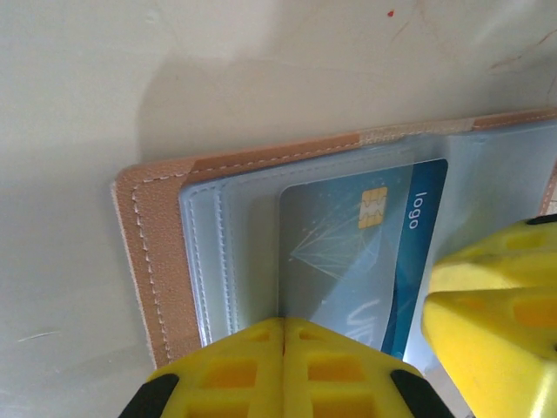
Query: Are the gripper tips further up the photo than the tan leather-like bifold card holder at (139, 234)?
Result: No.
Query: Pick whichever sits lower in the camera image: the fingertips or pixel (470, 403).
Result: Pixel (470, 403) is lower in the camera image.
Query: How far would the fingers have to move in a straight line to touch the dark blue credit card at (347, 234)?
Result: That's about 3.3 cm.
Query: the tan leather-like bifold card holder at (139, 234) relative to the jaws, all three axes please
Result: 3.1 cm to the left, 3.5 cm up and 0.6 cm back, gripper frame.
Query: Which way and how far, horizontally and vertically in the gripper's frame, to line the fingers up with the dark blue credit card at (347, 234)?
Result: In gripper coordinates, pointing the fingers straight at the dark blue credit card at (347, 234) calls for a shift of 1.8 cm to the right and 2.3 cm up.
